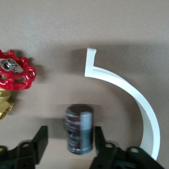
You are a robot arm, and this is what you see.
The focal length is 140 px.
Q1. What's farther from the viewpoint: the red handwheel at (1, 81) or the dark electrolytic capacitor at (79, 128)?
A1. The dark electrolytic capacitor

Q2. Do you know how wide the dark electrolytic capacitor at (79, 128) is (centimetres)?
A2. About 2.8 cm

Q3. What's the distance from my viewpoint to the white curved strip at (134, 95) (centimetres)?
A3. About 12.9 cm

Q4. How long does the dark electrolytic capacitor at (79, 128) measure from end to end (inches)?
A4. About 2.1 in

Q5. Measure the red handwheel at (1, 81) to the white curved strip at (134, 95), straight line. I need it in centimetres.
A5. About 11.8 cm

